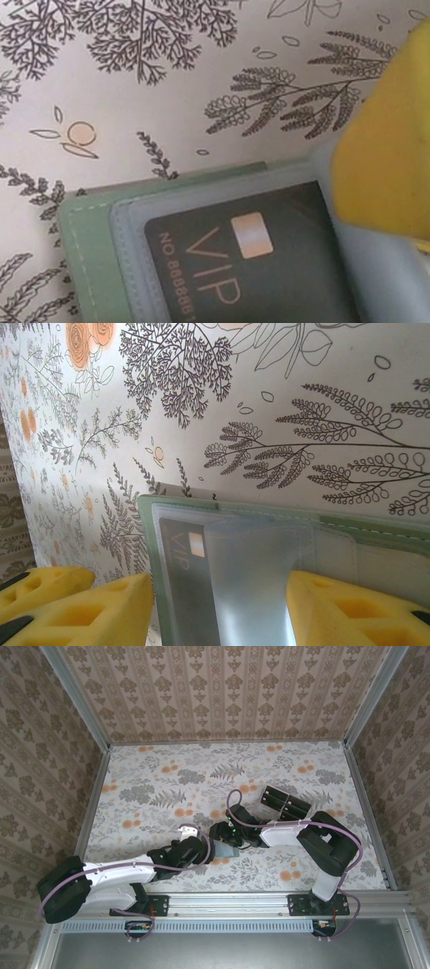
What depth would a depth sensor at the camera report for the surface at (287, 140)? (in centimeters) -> 16.5 cm.
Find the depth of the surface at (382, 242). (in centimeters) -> 13.5 cm.
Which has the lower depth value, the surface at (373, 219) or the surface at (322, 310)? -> The surface at (373, 219).
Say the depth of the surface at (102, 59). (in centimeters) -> 16.4 cm.
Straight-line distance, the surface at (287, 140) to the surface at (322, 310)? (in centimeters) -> 5.2 cm.
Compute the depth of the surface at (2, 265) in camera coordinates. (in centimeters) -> 13.3 cm.
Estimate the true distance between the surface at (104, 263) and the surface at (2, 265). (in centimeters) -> 2.6 cm.
